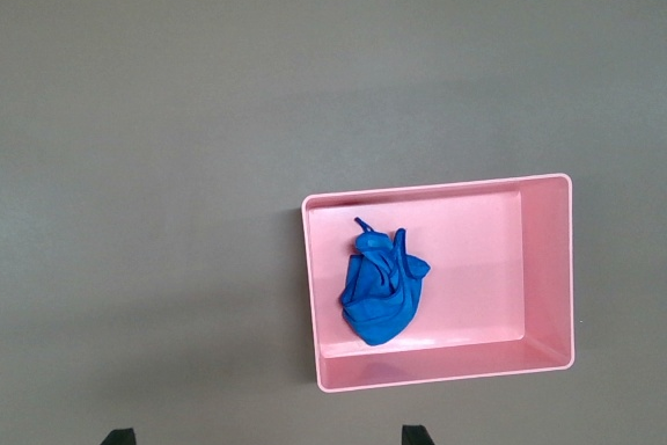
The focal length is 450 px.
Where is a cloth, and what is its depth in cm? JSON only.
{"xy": [380, 299], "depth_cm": 59.5}
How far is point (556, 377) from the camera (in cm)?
65.0
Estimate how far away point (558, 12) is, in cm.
58.2
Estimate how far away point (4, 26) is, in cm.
57.6
